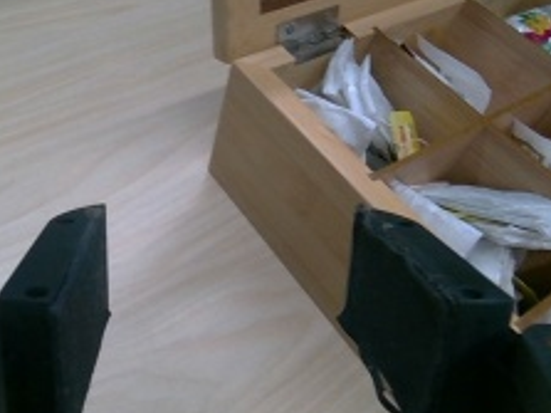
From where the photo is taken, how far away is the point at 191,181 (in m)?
0.287

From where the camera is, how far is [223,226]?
10.81 inches

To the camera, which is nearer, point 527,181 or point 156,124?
point 527,181

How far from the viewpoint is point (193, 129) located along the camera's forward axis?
0.311m

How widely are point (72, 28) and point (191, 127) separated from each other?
11.6cm

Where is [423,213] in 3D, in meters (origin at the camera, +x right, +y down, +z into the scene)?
(0.054, 0.003, 0.213)

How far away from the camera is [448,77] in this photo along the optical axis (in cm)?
29.8

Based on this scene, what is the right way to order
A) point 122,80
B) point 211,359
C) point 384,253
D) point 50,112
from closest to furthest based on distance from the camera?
point 384,253 < point 211,359 < point 50,112 < point 122,80

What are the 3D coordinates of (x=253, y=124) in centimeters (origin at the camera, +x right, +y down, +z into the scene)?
(-1.1, -3.7, 24.4)

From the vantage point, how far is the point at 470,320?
0.078 meters

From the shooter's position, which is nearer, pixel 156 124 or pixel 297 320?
pixel 297 320

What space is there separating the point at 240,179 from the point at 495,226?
0.375 feet

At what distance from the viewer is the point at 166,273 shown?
9.85 inches

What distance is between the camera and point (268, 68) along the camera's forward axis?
0.239 meters

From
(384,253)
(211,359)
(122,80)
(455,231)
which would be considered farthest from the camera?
(122,80)

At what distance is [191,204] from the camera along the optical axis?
0.278m

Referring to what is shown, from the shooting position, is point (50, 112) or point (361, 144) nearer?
point (361, 144)

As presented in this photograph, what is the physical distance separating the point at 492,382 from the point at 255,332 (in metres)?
0.171

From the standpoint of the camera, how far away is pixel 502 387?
0.257 ft

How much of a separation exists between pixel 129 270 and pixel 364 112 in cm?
12.6

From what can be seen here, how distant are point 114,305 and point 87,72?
0.160 metres

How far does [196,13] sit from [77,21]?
0.084 m

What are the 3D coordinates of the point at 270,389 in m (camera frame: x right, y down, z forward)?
(-0.003, 0.078, 0.229)
